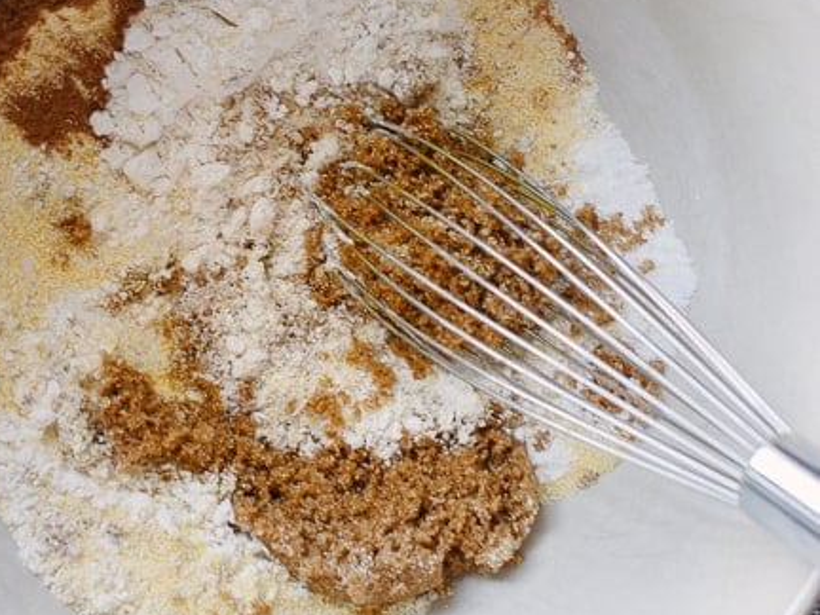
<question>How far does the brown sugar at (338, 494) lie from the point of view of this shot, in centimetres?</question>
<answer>Around 65.3 cm.</answer>
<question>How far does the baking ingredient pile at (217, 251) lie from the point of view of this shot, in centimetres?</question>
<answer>Around 66.1 cm.</answer>
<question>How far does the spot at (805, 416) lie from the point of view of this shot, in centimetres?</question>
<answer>Around 62.0 cm.</answer>
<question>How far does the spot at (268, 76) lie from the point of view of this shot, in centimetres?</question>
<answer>Around 66.7 cm.</answer>
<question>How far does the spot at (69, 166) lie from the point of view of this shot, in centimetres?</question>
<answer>Around 66.2 cm.</answer>
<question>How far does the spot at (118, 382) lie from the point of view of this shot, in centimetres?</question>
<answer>Around 65.6 cm.</answer>
